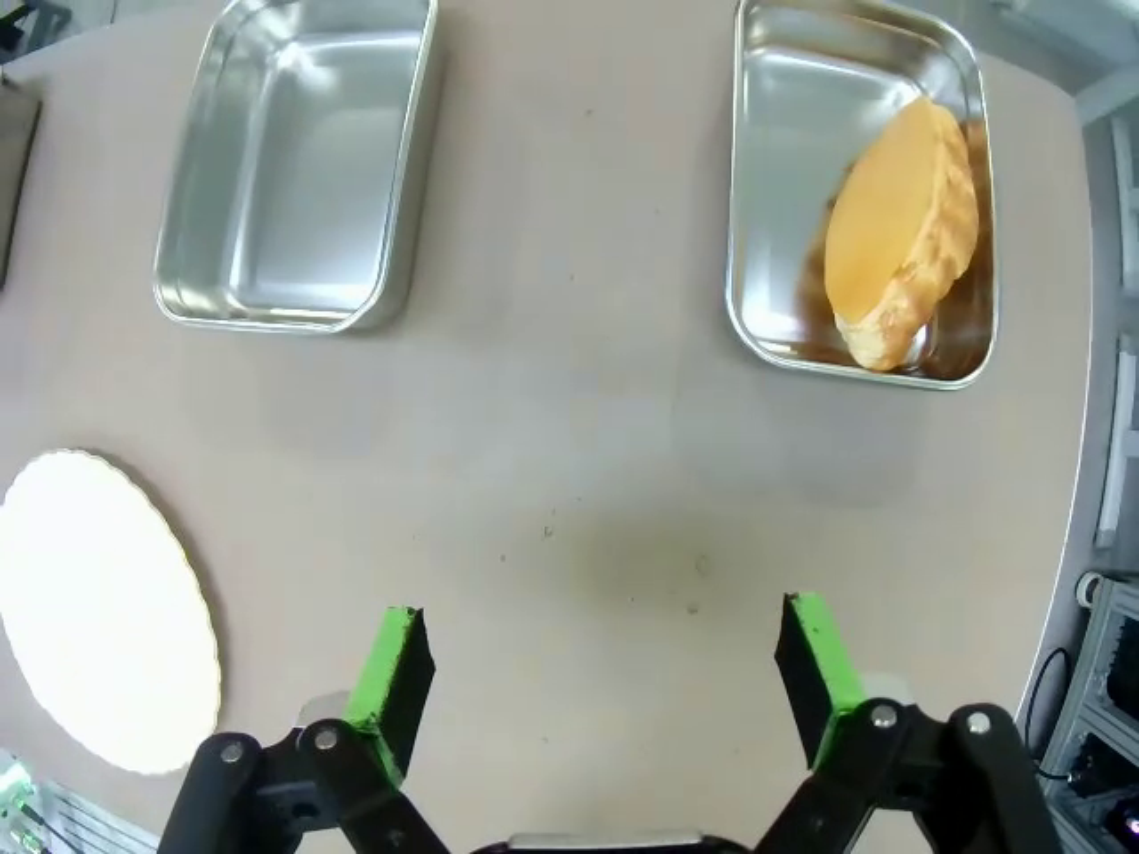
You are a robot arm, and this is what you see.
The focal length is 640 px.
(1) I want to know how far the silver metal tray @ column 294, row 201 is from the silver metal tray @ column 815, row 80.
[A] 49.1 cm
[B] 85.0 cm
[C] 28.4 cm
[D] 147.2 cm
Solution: [C]
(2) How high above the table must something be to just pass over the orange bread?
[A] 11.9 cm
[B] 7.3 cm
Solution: [B]
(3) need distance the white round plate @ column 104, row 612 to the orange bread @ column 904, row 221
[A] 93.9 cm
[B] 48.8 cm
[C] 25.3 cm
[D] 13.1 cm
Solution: [B]
